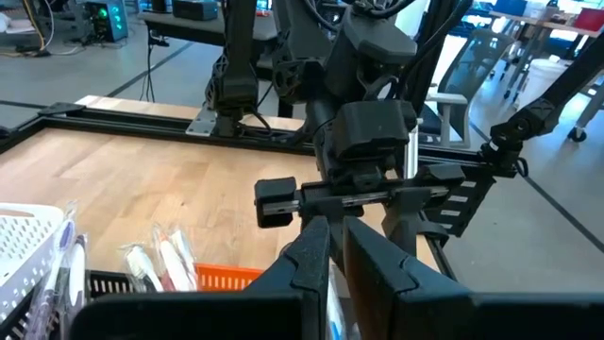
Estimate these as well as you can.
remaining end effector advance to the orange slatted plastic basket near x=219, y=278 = 167 mm
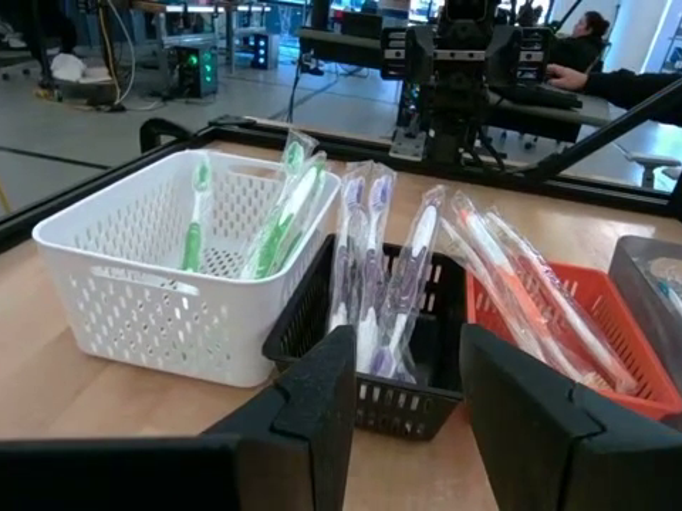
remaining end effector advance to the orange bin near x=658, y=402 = 100 mm
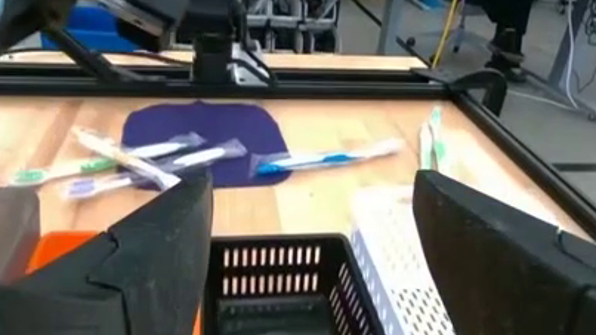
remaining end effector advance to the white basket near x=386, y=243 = 175 mm
